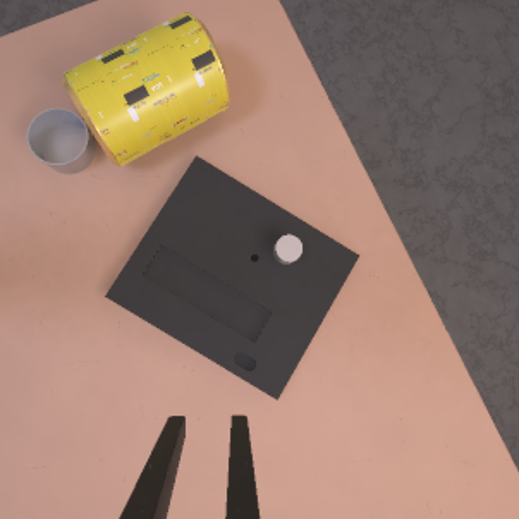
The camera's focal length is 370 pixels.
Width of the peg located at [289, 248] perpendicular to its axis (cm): 2
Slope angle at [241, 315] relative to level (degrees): 0
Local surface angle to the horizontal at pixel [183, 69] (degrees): 26
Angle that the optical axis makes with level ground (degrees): 79
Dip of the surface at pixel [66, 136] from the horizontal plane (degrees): 0
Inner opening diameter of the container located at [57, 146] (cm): 5
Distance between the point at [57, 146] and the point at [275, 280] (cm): 22
